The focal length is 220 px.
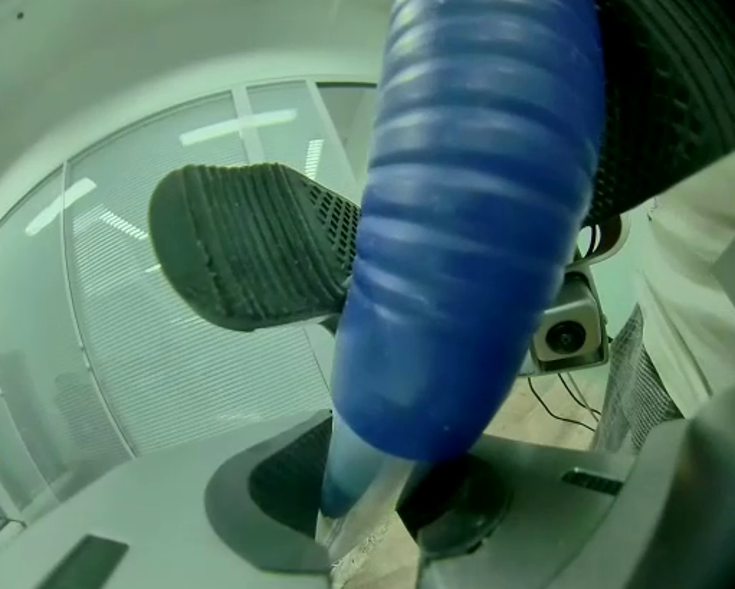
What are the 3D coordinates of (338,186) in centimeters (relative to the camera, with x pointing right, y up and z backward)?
(-15.2, 60.1, -112.9)

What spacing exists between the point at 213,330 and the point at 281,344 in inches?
13.17

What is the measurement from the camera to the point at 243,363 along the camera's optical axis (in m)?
0.907

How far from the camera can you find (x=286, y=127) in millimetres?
1034

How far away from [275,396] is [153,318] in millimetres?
721

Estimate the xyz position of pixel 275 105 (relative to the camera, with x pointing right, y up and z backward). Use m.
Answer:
(-0.529, 1.156, -1.011)

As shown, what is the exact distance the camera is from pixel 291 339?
0.996 m

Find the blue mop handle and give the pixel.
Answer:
[481, 151]

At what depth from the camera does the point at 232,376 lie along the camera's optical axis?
0.882 meters

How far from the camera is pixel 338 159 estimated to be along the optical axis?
113.8cm

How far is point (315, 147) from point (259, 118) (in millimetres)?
388

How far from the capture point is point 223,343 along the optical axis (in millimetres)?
881

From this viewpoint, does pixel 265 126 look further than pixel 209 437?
Yes

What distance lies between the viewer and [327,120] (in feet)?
3.686

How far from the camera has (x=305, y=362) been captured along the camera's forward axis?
1012 millimetres

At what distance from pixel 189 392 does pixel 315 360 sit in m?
0.665
